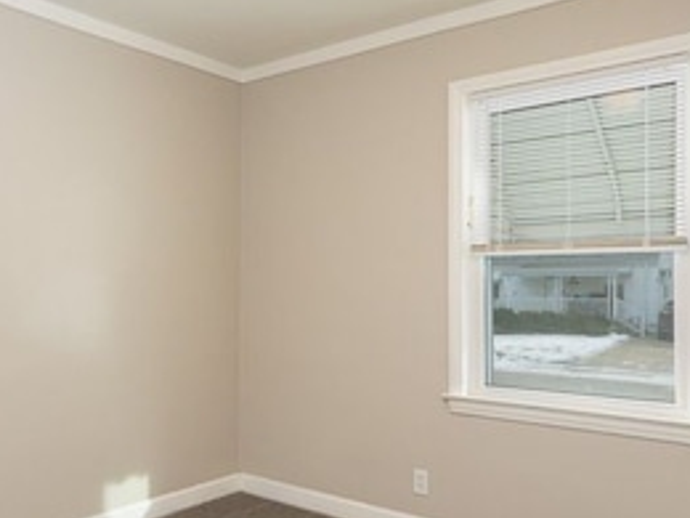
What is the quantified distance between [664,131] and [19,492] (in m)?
3.24

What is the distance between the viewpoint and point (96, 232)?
3485 millimetres

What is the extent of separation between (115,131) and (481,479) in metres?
2.52

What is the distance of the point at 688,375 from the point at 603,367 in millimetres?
336

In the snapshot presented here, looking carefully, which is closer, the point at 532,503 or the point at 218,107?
the point at 532,503

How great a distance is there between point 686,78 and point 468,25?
0.97 meters

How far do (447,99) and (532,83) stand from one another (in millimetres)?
393

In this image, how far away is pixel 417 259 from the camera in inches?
149

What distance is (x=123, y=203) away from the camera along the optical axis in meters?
3.64

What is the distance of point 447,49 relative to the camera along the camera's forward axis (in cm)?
375

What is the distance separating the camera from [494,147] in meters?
3.71

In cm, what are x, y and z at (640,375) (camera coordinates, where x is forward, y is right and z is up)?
(337, 121, -51)

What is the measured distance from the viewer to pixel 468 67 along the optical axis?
369 centimetres

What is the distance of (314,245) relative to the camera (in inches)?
163

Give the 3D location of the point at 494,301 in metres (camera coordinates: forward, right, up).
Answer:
(3.72, 0.69, -0.22)

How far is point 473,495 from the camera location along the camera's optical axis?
142 inches

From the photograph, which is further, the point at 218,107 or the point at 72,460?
the point at 218,107

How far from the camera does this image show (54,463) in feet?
10.6

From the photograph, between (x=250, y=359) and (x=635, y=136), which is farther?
(x=250, y=359)

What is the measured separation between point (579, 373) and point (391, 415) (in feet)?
3.04

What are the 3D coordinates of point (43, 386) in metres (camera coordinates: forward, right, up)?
(3.18, -1.45, -0.61)
